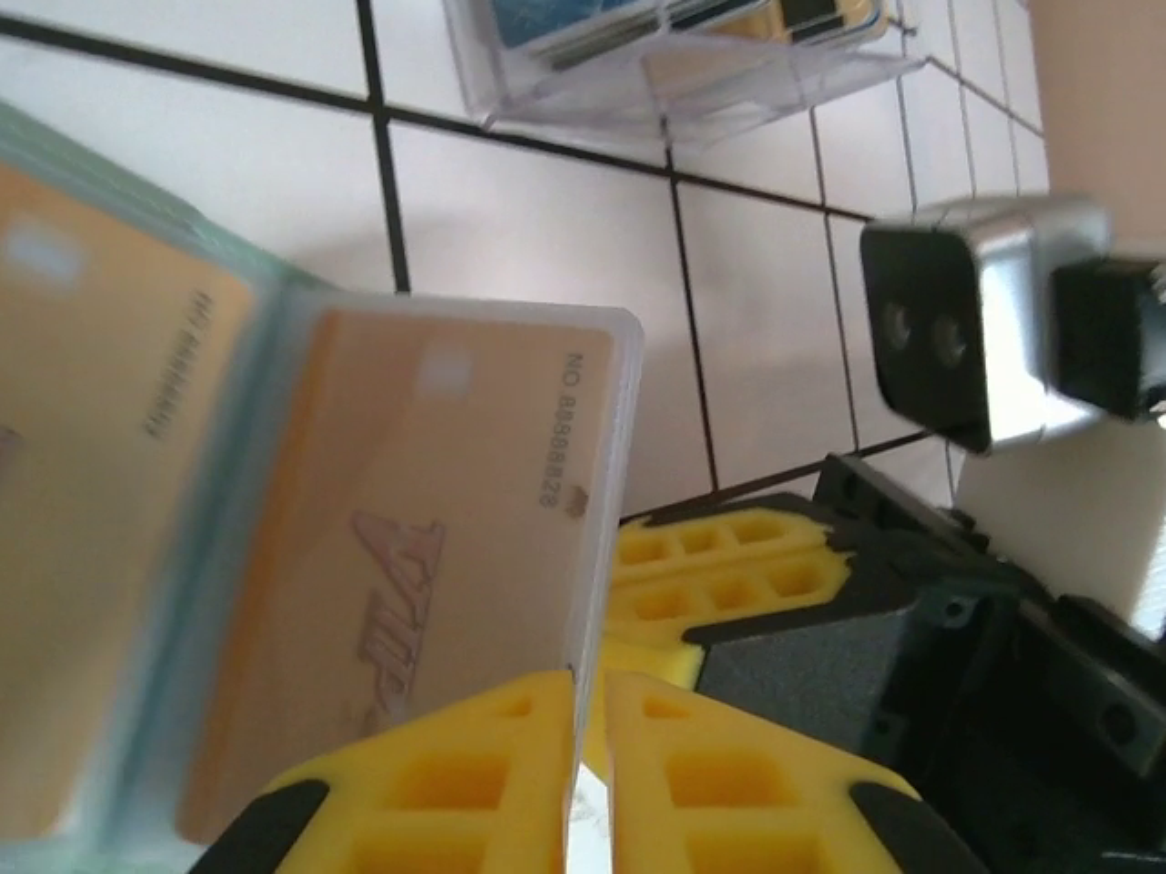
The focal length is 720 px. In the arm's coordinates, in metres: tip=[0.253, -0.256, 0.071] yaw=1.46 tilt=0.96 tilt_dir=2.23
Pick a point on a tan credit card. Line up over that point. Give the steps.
Tan credit card: at (410, 583)
Going straight down, the gripper lands at: (353, 652)
Error right in the image ≈ -0.008 m (measured in the arm's xy plane; from this camera angle, the point appears right of the landing spot)
Error up in the image ≈ 0.014 m
Image right, in the arm's axes = (cos(yaw), sin(yaw)) = (cos(1.46), sin(1.46)) = (0.111, 0.994)
Image up, in the arm's axes = (-sin(yaw), cos(yaw)) = (-0.994, 0.111)
Move = error right · image right + error up · image up = -0.008 · (0.111, 0.994) + 0.014 · (-0.994, 0.111) = (-0.015, -0.006) m
Target = tip + move = (0.253, -0.256) + (-0.015, -0.006) = (0.238, -0.262) m
Length of the move = √((-0.015)² + (-0.006)²) = 0.016 m
Lined up before the move (within 0.02 m)? 0.016 < 0.02, so yes
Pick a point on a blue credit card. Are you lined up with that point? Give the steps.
Blue credit card: at (523, 28)
Going straight down, the gripper lands at: (353, 652)
Error right in the image ≈ 0.025 m
Error up in the image ≈ 0.138 m
Image right, in the arm's axes = (cos(yaw), sin(yaw)) = (cos(1.46), sin(1.46)) = (0.111, 0.994)
Image up, in the arm's axes = (-sin(yaw), cos(yaw)) = (-0.994, 0.111)
Move = error right · image right + error up · image up = 0.025 · (0.111, 0.994) + 0.138 · (-0.994, 0.111) = (-0.134, 0.040) m
Target = tip + move = (0.253, -0.256) + (-0.134, 0.040) = (0.119, -0.216) m
Length of the move = √((-0.134)² + 0.040²) = 0.140 m
Lined up (within 0.02 m)? 0.140 ≥ 0.02, so no
